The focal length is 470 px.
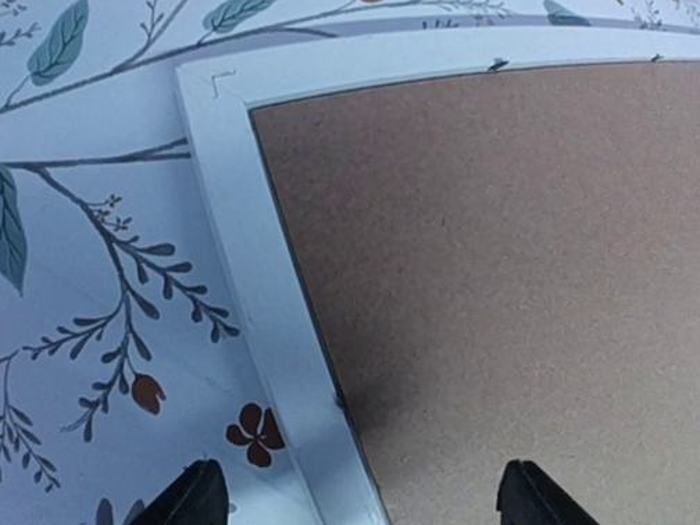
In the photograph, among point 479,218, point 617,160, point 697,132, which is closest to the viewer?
point 479,218

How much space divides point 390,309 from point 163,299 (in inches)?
2.38

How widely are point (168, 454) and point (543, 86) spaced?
17.0 centimetres

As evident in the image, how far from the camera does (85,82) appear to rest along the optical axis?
0.112m

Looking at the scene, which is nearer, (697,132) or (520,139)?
(520,139)

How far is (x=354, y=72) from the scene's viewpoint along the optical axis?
12.8 centimetres

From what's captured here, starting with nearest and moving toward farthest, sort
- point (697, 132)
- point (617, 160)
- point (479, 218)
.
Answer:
point (479, 218)
point (617, 160)
point (697, 132)

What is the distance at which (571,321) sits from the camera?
14.8cm

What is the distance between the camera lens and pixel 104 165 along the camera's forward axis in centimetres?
11.3

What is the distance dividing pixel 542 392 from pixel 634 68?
0.152 meters

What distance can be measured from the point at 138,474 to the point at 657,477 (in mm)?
197

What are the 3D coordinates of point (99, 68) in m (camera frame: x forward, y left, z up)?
(0.114, 0.071, 0.054)

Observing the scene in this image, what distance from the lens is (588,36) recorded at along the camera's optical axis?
16.6cm

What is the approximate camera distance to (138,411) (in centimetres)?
11.0

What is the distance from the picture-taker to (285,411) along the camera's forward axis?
11.4 cm

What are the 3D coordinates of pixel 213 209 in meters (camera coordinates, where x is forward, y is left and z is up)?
(0.114, 0.034, 0.013)

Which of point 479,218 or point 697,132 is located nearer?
point 479,218

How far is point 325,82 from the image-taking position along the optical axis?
124 millimetres

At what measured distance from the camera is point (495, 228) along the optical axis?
141 mm

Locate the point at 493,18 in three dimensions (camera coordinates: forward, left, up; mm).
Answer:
(163, -56, 95)

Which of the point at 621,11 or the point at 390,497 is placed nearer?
the point at 390,497

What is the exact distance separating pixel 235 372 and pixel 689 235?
20.0 cm

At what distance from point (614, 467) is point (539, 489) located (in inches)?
4.10
